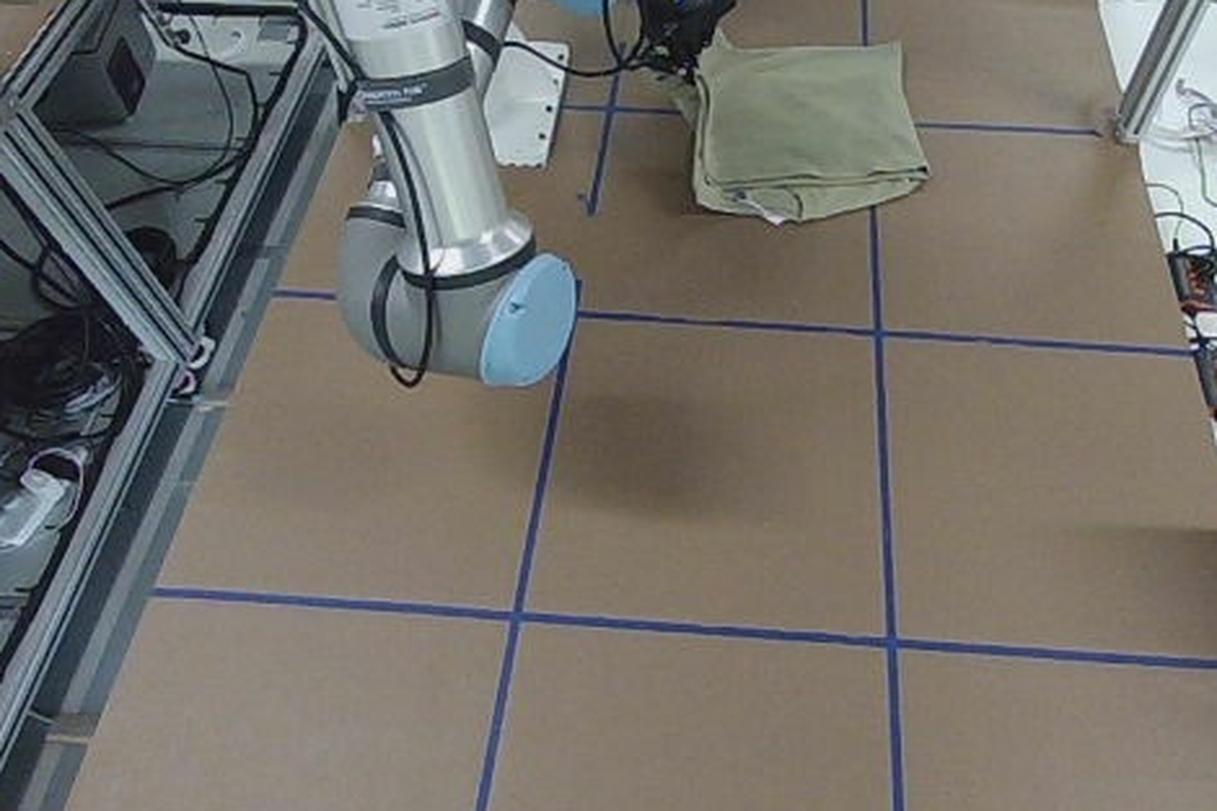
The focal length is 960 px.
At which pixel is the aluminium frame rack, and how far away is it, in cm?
(73, 255), 177.7 cm
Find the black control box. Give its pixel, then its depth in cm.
(102, 84), 242.2 cm
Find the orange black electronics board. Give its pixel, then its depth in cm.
(1194, 270), 137.3 cm
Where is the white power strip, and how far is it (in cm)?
(37, 496), 184.9 cm
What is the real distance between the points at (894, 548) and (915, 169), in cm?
59.3
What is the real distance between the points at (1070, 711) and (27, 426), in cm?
201.5
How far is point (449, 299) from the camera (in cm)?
78.1
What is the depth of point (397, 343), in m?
0.84
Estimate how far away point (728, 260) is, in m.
1.31
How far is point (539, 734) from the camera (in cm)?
95.2
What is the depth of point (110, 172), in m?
2.40
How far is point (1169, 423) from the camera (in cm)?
115.8
